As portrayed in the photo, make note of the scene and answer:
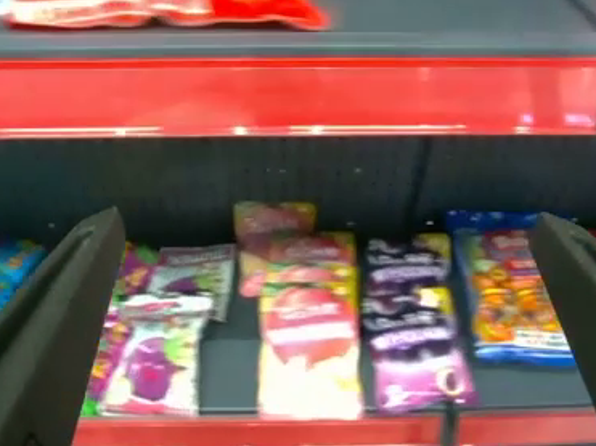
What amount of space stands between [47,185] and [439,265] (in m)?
0.544

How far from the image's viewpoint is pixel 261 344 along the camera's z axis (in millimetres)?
638

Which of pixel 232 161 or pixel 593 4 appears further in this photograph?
pixel 232 161

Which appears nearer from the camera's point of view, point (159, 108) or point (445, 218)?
point (159, 108)

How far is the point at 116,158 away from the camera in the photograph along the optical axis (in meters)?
0.702

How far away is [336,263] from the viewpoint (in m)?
0.700

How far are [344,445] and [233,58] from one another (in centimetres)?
46.5

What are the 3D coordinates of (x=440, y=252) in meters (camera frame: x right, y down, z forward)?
(0.194, 0.042, 0.722)

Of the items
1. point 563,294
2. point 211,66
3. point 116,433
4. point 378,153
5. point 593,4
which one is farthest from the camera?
point 378,153

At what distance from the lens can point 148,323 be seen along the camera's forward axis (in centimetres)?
61.9

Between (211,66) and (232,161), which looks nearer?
(211,66)

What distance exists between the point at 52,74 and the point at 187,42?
0.237 ft

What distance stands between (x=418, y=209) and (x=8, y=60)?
582 millimetres

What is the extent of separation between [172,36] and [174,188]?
0.453 metres

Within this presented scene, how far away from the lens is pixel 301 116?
0.286m

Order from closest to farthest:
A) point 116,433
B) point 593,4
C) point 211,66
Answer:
point 211,66 → point 593,4 → point 116,433

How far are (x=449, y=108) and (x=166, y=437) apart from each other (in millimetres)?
472

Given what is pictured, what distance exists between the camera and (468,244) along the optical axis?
0.710 m

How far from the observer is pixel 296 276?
2.195 feet

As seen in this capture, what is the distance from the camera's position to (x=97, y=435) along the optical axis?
1.869 feet

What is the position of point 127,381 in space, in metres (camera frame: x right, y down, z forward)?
(-0.191, 0.178, 0.580)

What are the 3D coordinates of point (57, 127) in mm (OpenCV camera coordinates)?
(-129, -51, 284)

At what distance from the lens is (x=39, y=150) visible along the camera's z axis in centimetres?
69.0
